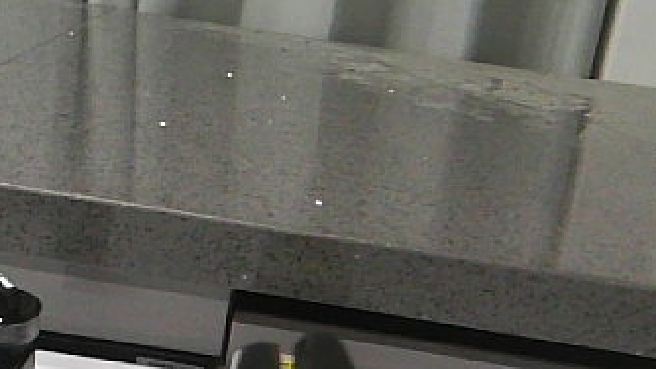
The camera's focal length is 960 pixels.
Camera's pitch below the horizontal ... 18 deg
